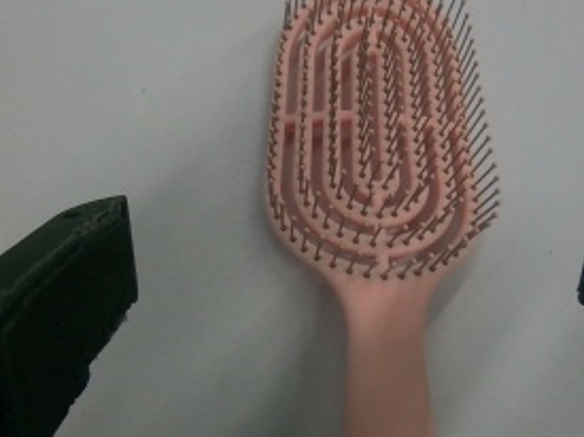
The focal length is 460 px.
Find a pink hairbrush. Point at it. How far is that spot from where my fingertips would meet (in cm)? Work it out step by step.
Where the fingertips would meet: pixel (355, 213), depth ≈ 11.4 cm
Pink hairbrush: pixel (383, 179), depth ≈ 14.8 cm
Forward = object depth − fingertip depth = 14.8 − 11.4 = 3.4 cm
Right of the fingertips ≈ 1.2 cm
Down from the fingertips ≈ -0.9 cm
Distance = √(forward² + right² + down²) = √(3.4² + 1.2² + (-0.9)²) = 3.7 cm
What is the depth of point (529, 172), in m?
0.168
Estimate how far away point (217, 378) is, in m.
0.136
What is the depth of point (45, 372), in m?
0.063
